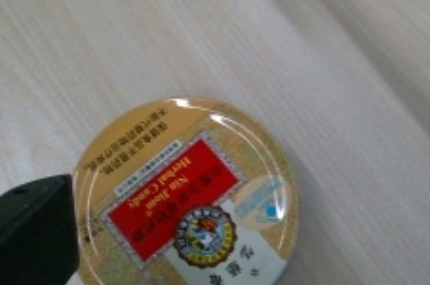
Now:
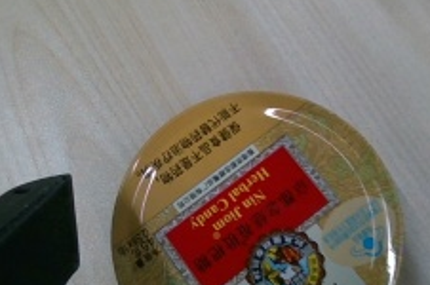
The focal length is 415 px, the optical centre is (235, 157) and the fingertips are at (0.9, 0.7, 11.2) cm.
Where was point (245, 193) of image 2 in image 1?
[172, 178]
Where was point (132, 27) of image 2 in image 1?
[84, 52]
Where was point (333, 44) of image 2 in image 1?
[253, 58]
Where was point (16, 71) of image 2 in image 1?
out of view
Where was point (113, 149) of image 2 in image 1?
[70, 153]
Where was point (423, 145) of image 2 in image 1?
[328, 135]
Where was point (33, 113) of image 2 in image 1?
[1, 127]
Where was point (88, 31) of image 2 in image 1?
[47, 57]
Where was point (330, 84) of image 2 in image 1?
[251, 90]
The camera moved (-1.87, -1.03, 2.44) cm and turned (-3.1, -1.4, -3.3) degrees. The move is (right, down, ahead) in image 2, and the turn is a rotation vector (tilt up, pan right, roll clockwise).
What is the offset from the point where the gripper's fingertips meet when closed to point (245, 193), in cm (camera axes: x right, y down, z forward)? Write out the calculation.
In image 1: (172, 178)
Lens distortion: small
With the camera's turn undone = (172, 178) rotated by (3.1, 1.4, 3.3) degrees = (182, 152)
Shift in x = 182 − 245 = -63 px
Pixels from centre = 182 − 235 = -53 px
Depth = (focal length × move right − pixels from centre × move ahead) ÷ shift = (415 × (-1.87) − (-53) × 2.44) ÷ (-63) = (-776.05 − (-129.32)) ÷ (-63) = -646.73 ÷ (-63) = 10.3 cm
Right of the camera = (x − centre x) × depth ÷ focal length = (245 − 235) × 10.3 ÷ 415 = 0.2 cm
Down from the camera = (y − centre y) × depth ÷ focal length = (193 − 157) × 10.3 ÷ 415 = 0.9 cm
From the fingertips = (right, down, depth) − fingertips = (0.2, 0.9, 10.3) − (0.9, 0.7, 11.2) = (-0.7, 0.2, -0.9) cm
If I closed now, would that point be between the fingertips? yes
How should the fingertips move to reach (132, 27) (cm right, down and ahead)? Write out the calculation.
In image 1: (84, 52)
Lens distortion: small
With the camera's turn undone = (84, 52) rotated by (3.1, 1.4, 3.3) degrees = (100, 20)
Shift in x = 100 − 132 = -32 px
Pixels from centre = 100 − 235 = -135 px
Depth = (focal length × move right − pixels from centre × move ahead) ÷ shift = (415 × (-1.87) − (-135) × 2.44) ÷ (-32) = (-776.05 − (-329.4)) ÷ (-32) = -446.65 ÷ (-32) = 14.0 cm
Right of the camera = (x − centre x) × depth ÷ focal length = (132 − 235) × 14.0 ÷ 415 = -3.5 cm
Down from the camera = (y − centre y) × depth ÷ focal length = (27 − 157) × 14.0 ÷ 415 = -4.4 cm
From the fingertips = (right, down, depth) − fingertips = (-3.5, -4.4, 14.0) − (0.9, 0.7, 11.2) = (-4.4, -5.1, 2.8) cm
If I closed now, would that point be between the fingertips? no
